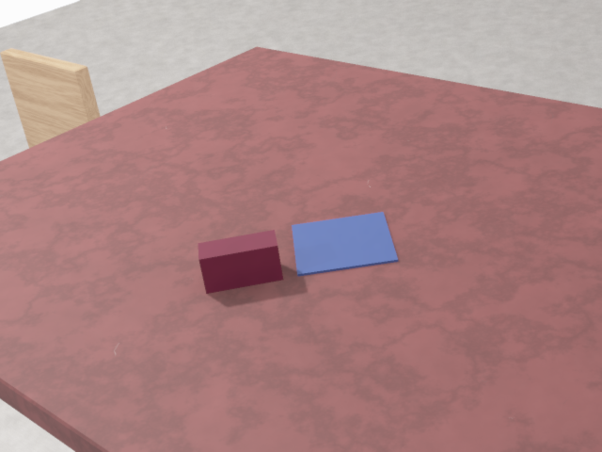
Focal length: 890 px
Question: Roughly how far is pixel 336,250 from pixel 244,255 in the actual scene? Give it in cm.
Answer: 10

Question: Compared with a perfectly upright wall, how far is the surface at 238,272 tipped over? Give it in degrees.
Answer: 0

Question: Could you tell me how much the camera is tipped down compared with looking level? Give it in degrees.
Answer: 29

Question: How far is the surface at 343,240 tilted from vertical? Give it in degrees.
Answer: 90

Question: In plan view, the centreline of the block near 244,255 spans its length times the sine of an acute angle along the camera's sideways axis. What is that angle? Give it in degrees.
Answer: 87

